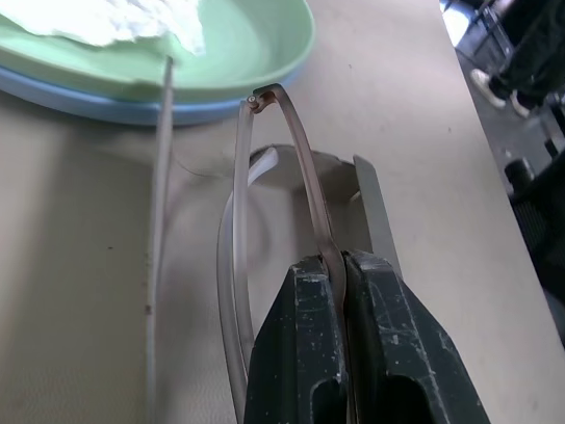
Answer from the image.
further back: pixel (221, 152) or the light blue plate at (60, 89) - pixel (221, 152)
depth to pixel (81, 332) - 11.9 cm
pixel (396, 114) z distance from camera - 24.4 cm
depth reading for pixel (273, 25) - 23.0 cm
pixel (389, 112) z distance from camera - 24.2 cm
